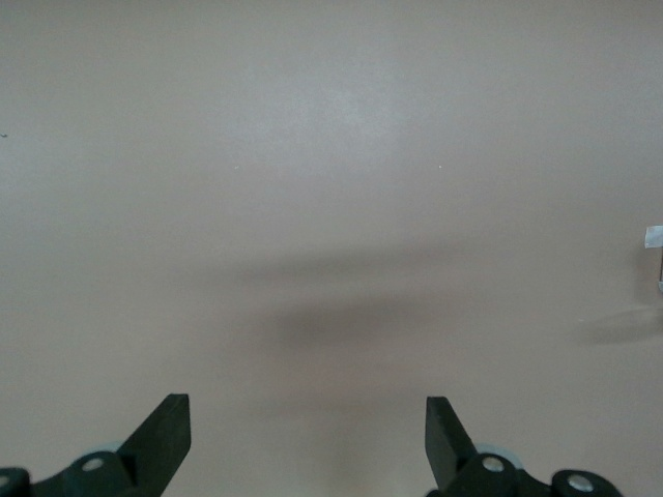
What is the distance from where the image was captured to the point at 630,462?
626mm

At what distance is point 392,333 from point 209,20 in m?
0.491

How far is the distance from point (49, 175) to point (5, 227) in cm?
10.1

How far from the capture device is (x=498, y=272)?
572mm

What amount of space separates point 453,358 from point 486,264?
149 mm

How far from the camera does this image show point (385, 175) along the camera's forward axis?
1.796 feet

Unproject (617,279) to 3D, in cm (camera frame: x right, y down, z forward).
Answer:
(40.7, 3.8, 57.2)

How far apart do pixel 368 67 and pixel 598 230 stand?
39.0 centimetres

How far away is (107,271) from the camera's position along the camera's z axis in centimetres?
57.5

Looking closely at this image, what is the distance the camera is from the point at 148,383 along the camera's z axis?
607mm

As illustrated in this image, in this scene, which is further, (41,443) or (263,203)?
(41,443)

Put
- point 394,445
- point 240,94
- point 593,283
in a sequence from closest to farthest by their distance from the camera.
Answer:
point 240,94
point 593,283
point 394,445

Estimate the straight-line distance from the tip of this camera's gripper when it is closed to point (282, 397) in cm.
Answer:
47.7

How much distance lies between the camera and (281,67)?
1.714 feet

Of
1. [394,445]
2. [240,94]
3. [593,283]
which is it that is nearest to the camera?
[240,94]

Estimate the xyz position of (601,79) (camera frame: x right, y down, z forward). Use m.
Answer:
(0.350, -0.229, 0.523)

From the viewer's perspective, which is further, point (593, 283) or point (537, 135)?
point (593, 283)

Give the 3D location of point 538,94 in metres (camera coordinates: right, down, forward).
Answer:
(0.269, -0.209, 0.527)

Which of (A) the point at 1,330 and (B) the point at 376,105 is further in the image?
(A) the point at 1,330

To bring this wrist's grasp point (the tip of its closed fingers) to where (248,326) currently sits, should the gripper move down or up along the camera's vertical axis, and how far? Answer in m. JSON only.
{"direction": "down", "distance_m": 0.046}

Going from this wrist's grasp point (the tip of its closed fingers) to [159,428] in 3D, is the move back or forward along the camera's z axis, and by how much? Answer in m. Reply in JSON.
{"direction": "back", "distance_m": 0.038}

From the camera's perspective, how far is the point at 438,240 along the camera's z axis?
1.849 ft

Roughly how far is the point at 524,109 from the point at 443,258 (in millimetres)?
225

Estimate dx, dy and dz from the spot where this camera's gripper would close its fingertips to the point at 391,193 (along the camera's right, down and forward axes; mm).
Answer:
(88, -144, 388)

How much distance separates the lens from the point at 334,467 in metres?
0.631

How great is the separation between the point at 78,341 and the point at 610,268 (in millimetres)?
786

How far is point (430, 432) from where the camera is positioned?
145 mm
